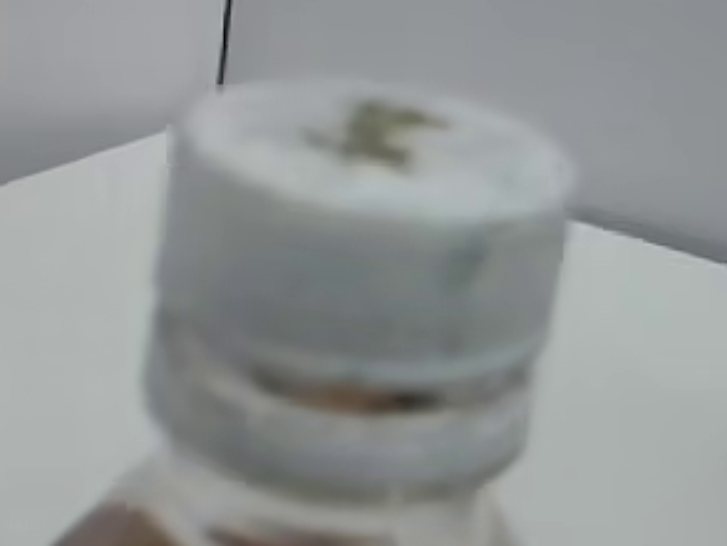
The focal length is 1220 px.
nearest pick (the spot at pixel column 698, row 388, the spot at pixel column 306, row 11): The spot at pixel column 698, row 388
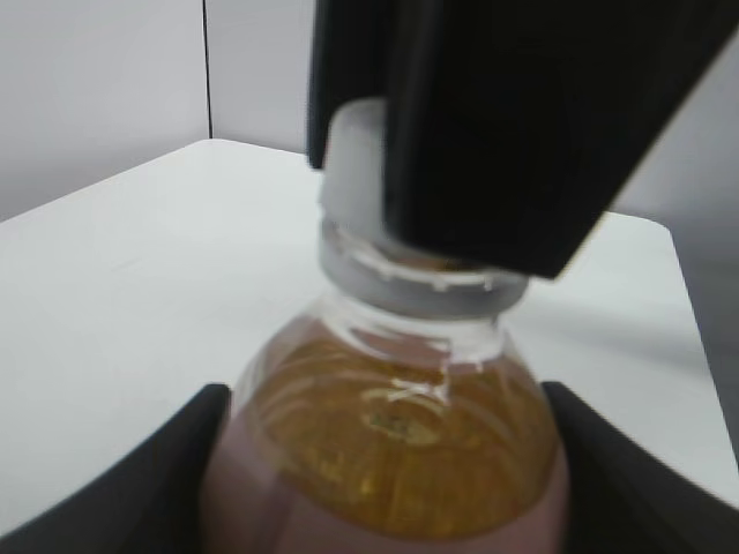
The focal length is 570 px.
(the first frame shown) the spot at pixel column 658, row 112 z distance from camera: 66.2 cm
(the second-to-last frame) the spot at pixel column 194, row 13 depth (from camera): 75.5 cm
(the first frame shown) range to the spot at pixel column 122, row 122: 73.5 cm
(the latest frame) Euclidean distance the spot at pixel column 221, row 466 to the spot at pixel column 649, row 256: 51.3 cm
